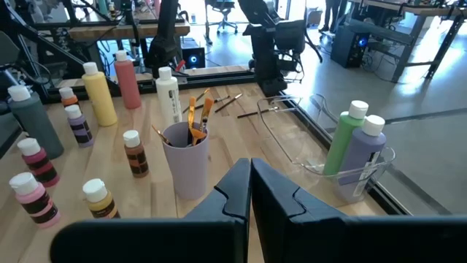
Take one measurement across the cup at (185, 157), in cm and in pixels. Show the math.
Physical size ≈ 14.2 cm
Endpoints: (185, 121), (185, 198)
Size in the image = 198 - 121 = 77 px
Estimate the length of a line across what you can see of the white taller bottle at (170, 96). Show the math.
Physical size ≈ 4.5 cm
Endpoints: (158, 98), (178, 95)
Size in the image = √((178 - 158)² + (98 - 95)²) = 20 px
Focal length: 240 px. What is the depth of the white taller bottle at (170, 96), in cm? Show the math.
Distance from the camera = focal length · physical size / size in the image = 240 · 4.5 / 20 = 54.0 cm
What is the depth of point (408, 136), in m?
1.986
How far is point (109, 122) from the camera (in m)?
0.623
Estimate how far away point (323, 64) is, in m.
3.349
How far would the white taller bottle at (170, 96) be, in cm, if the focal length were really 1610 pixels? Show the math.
Distance from the camera = focal length · physical size / size in the image = 1610 · 4.5 / 20 = 362.2 cm
